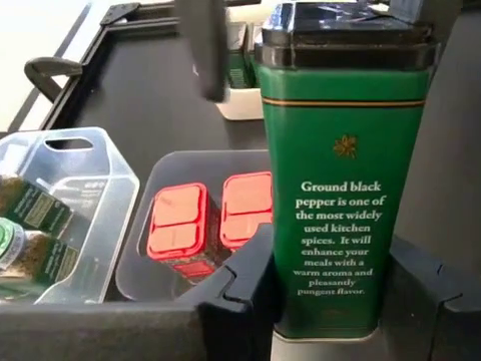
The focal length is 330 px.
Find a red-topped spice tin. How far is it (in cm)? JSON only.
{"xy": [184, 246], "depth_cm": 25.5}
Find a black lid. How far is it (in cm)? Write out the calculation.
Pixel: (319, 34)
Opposite edges: (262, 33), (431, 37)
Span in pixels = sqrt((431 - 262)^2 + (37 - 33)^2) = 169 px
Physical span ≈ 3.0 cm
Depth = focal length * physical span / span in pixels = 330 * 3.0 / 169 = 5.9 cm
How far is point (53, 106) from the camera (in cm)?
47.9
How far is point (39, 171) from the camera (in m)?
0.39
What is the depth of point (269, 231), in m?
0.10
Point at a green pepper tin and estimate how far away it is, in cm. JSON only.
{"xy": [345, 59], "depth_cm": 5.7}
